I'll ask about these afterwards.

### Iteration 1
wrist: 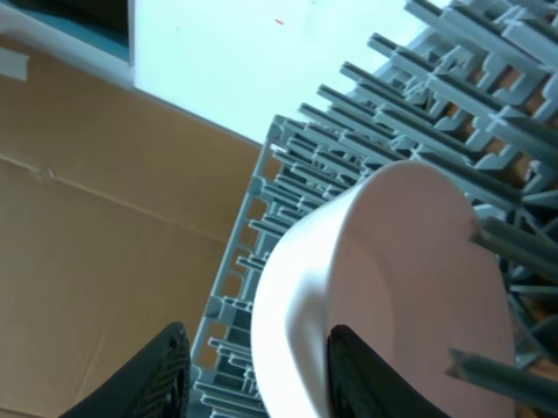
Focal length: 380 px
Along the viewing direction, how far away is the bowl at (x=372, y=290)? 15.9 centimeters
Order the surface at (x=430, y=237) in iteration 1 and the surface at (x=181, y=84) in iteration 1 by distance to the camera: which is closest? the surface at (x=430, y=237) in iteration 1

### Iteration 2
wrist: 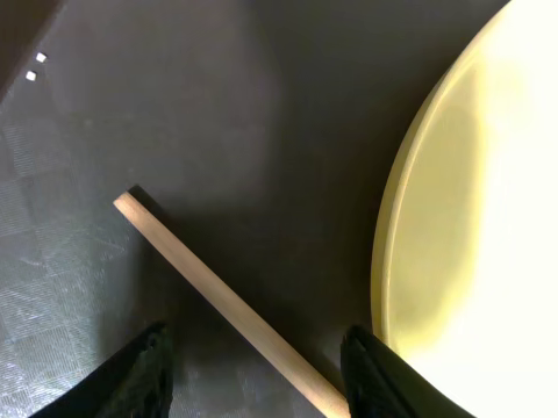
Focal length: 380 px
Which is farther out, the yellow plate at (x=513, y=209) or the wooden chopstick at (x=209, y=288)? the yellow plate
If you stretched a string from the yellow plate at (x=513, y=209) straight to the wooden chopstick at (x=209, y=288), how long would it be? 9.8 centimeters
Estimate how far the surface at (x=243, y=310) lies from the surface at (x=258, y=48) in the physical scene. 7.1 centimeters
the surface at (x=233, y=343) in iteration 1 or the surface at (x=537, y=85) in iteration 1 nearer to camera the surface at (x=537, y=85) in iteration 1
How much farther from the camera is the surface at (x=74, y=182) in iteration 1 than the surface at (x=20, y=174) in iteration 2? 57.4 centimeters
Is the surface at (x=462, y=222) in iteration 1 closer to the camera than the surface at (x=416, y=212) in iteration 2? nope
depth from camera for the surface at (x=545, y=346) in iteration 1 18.8 centimeters
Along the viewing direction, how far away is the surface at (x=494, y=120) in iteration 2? 11.6 centimeters
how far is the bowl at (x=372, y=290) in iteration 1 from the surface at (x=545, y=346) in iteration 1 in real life 10.1 centimeters
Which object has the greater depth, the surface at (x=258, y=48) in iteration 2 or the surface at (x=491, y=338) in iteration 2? the surface at (x=491, y=338) in iteration 2
